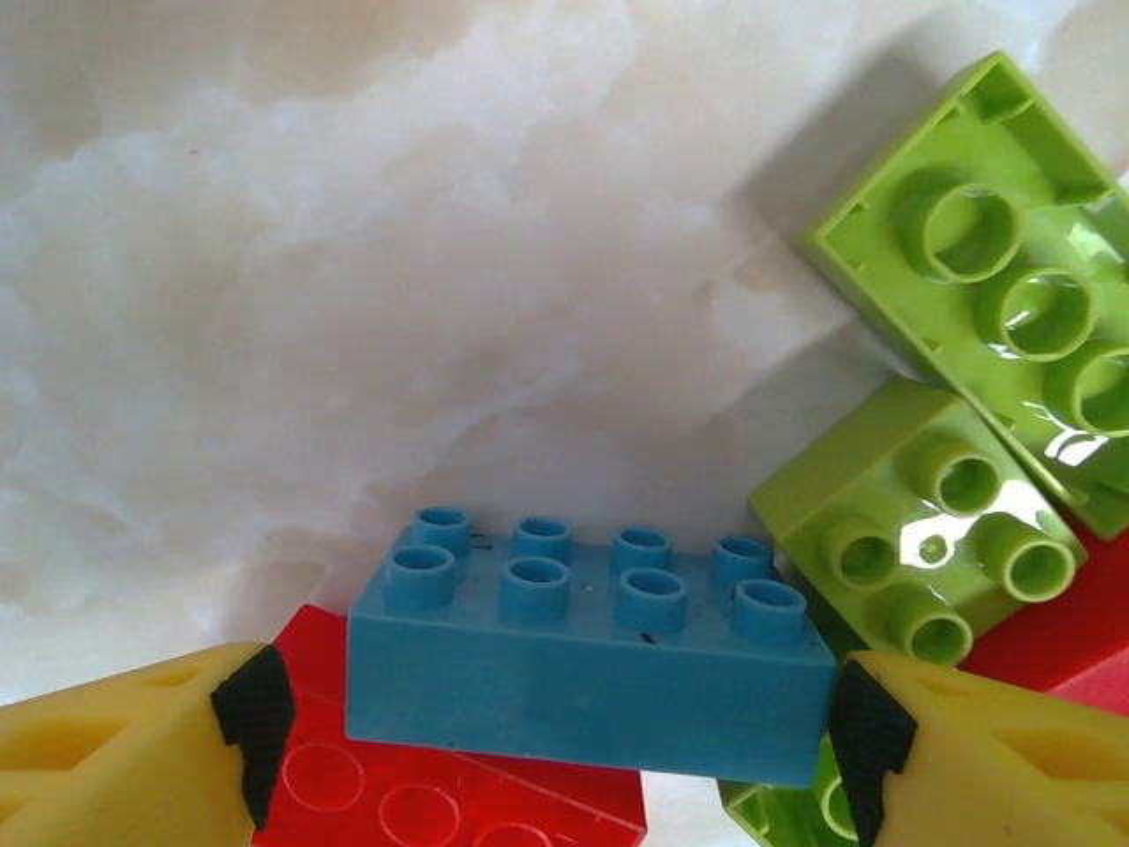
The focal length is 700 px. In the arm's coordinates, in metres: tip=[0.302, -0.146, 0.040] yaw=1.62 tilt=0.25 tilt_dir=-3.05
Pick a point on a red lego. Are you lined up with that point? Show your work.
Red lego: at (346, 793)
Going straight down, the gripper lands at: (558, 682)
Gap right in the image ≈ -0.033 m
Gap up in the image ≈ -0.025 m
Image right, in the arm's axes = (cos(yaw), sin(yaw)) = (cos(1.62), sin(1.62)) = (-0.049, 0.999)
Image up, in the arm's axes = (-sin(yaw), cos(yaw)) = (-0.999, -0.049)
Move = gap right × image right + gap up × image up = -0.033 × (-0.049, 0.999) + (-0.025) × (-0.999, -0.049) = (0.027, -0.032) m
Target = tip + move = (0.302, -0.146) + (0.027, -0.032) = (0.329, -0.178) m
Length of the move = √(0.027² + (-0.032)²) = 0.042 m
Lined up (within 0.02 m)? 0.042 ≥ 0.02, so no
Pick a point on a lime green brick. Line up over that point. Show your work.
Lime green brick: at (907, 516)
Going straight down, the gripper lands at: (558, 682)
Gap right in the image ≈ 0.047 m
Gap up in the image ≈ 0.022 m
Image right, in the arm's axes = (cos(yaw), sin(yaw)) = (cos(1.62), sin(1.62)) = (-0.049, 0.999)
Image up, in the arm's axes = (-sin(yaw), cos(yaw)) = (-0.999, -0.049)
Move = gap right × image right + gap up × image up = 0.047 × (-0.049, 0.999) + 0.022 × (-0.999, -0.049) = (-0.024, 0.046) m
Target = tip + move = (0.302, -0.146) + (-0.024, 0.046) = (0.278, -0.100) m
Length of the move = √((-0.024)² + 0.046²) = 0.052 m
Already lined up (within 0.02 m)? 0.052 ≥ 0.02, so no
